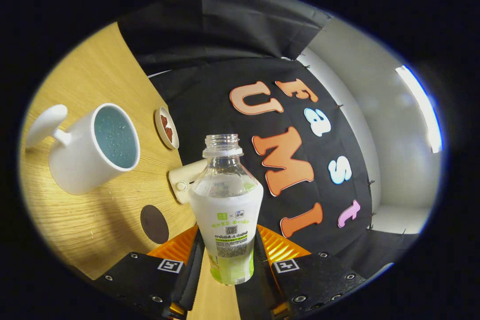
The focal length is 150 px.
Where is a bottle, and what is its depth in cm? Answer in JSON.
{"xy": [227, 190], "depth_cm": 9.2}
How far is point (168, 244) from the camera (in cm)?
9.7
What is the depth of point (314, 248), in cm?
64.1
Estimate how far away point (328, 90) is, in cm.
98.3
